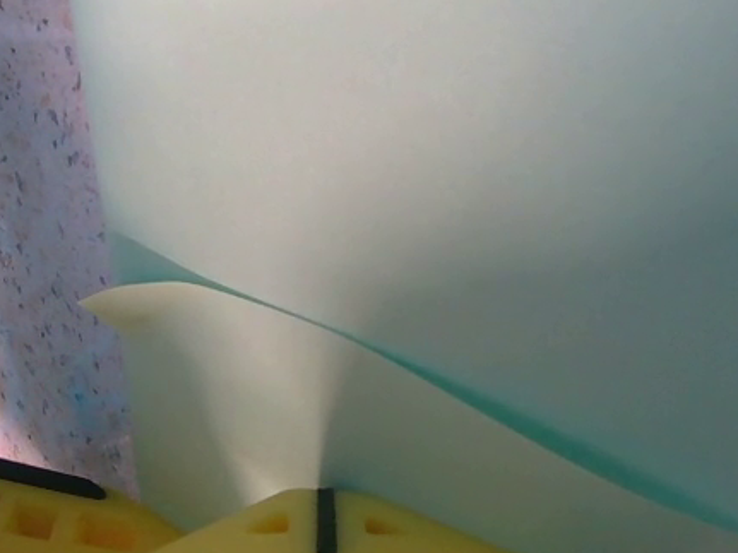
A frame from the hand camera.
3D distance between the spot at [427, 547] and the paper at [490, 117] (cm) = 5
the paper at [490, 117] distance to camera (cm) = 6
true distance the spot at [492, 274] to the spot at [245, 437] (cm) = 5
the spot at [153, 194] → the spot at [154, 41] length (cm) = 2
the spot at [153, 194] camera depth (cm) = 10
